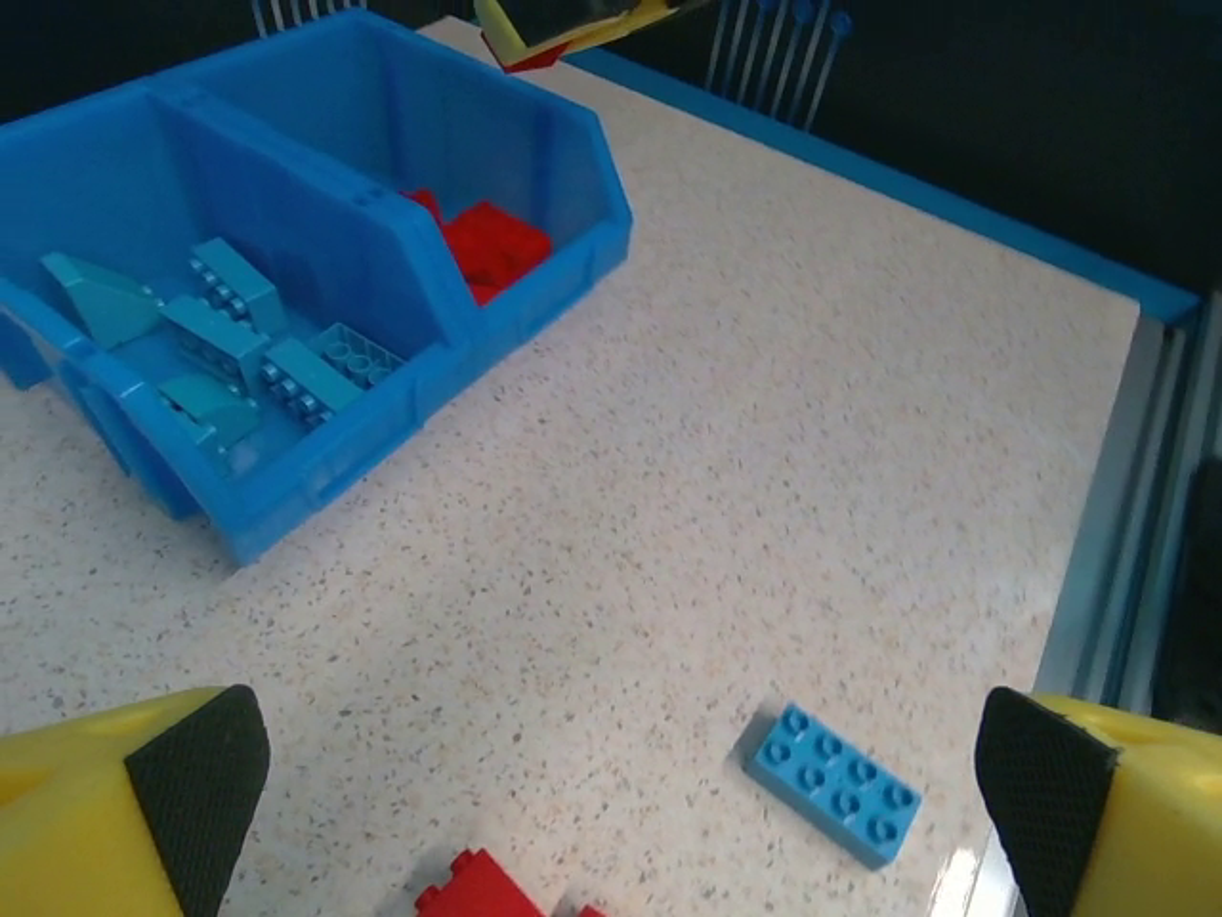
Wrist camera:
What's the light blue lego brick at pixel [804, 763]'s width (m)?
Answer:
The light blue lego brick at pixel [804, 763]: about 0.035 meters.
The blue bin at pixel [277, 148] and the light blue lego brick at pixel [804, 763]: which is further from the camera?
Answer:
The blue bin is more distant.
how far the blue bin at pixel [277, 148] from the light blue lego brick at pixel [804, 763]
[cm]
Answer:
approx 39.2 centimeters
